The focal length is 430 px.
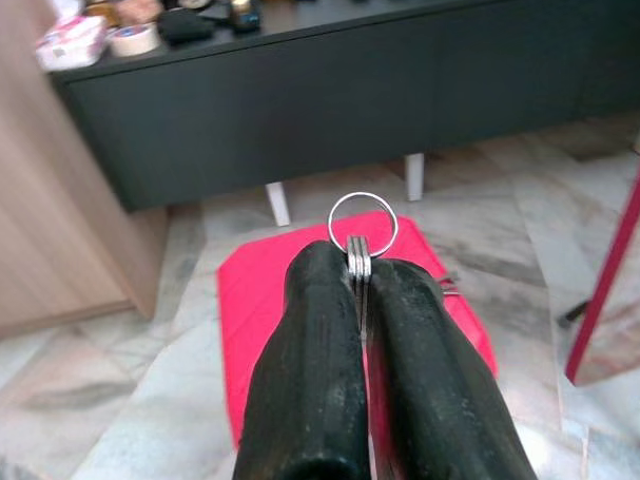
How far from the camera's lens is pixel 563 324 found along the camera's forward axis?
3.010 ft

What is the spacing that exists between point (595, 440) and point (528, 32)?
83.2cm

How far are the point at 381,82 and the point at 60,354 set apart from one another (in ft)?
3.274

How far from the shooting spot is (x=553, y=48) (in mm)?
947

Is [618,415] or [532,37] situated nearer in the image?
[618,415]

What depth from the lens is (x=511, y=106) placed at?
1034 mm

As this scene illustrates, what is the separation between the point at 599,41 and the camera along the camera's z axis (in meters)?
0.955

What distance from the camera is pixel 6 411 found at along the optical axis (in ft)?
3.118

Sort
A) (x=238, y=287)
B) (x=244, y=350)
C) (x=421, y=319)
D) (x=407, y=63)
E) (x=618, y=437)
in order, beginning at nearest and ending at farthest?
(x=421, y=319), (x=244, y=350), (x=238, y=287), (x=618, y=437), (x=407, y=63)

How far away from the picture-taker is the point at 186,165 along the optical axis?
99.9 cm

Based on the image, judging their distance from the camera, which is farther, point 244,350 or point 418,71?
point 418,71

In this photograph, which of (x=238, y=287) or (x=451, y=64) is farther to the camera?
(x=451, y=64)

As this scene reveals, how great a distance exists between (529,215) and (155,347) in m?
1.036

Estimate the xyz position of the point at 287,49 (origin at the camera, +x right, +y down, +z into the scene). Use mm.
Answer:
(-66, -391, 874)

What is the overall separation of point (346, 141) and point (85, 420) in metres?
0.846

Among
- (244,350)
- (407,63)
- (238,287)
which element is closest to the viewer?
(244,350)

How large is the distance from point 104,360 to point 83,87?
2.012ft

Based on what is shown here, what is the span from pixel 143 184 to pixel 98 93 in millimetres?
221

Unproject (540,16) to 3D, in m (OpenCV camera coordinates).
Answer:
(0.469, -0.476, 0.897)

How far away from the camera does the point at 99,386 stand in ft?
3.162

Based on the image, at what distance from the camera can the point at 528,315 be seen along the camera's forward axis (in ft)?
3.104

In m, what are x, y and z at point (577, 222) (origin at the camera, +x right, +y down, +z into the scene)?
(0.687, -0.048, 1.123)

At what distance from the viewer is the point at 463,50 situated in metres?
0.922
